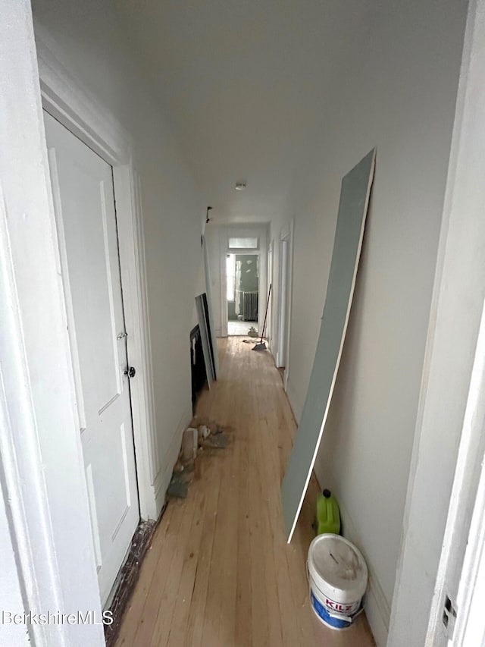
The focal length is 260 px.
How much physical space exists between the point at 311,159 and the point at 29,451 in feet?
8.76

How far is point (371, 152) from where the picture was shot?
125cm

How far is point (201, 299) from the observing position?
353 cm

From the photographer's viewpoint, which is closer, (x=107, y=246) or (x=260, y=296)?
(x=107, y=246)

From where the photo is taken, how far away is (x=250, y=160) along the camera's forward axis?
8.70 ft

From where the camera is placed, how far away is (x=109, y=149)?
1177 mm

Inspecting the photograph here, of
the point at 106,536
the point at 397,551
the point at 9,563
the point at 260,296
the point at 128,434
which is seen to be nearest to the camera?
the point at 9,563

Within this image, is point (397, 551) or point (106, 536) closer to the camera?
point (397, 551)

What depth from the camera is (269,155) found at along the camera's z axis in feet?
8.30

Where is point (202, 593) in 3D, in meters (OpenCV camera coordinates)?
(-0.19, 1.32, 1.29)

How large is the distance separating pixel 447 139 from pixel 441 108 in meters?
0.12

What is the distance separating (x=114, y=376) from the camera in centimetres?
133

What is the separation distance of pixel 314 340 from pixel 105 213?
5.52ft

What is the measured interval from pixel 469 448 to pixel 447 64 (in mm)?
1083

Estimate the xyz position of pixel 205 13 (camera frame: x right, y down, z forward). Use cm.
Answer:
(-16, -135, 116)

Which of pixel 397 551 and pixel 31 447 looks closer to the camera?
pixel 31 447

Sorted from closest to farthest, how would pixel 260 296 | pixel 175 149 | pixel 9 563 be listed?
pixel 9 563, pixel 175 149, pixel 260 296

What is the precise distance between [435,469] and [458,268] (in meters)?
0.37

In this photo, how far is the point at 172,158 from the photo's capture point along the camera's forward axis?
2109 mm

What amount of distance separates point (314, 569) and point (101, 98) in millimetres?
2214

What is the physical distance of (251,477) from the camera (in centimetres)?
205

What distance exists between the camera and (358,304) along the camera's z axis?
1.39m

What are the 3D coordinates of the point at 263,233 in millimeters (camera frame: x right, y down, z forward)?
(491, -2106, 6234)
